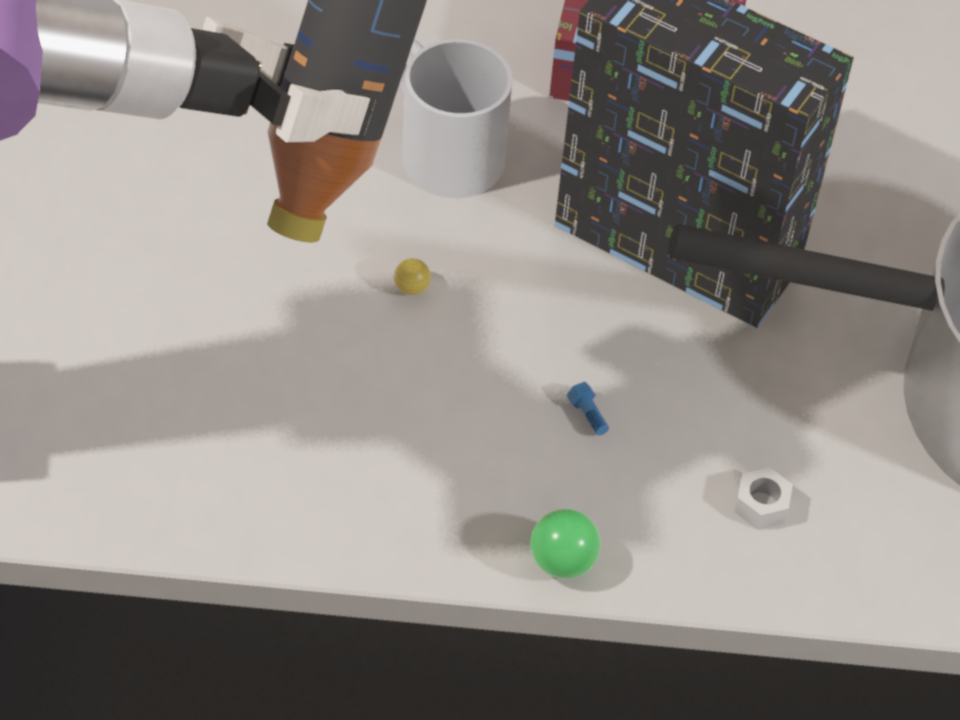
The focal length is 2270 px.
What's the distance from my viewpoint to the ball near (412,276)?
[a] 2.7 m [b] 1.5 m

b

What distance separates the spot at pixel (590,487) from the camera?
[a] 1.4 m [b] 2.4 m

a

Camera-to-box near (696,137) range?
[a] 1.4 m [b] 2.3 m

a

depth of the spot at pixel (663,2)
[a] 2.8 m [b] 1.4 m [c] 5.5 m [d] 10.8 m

b

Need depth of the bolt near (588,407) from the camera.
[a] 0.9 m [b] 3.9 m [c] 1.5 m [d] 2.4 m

c

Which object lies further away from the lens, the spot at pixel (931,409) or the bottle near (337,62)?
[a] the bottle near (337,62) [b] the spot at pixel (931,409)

b

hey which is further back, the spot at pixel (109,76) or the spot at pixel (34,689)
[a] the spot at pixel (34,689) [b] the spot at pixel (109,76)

a

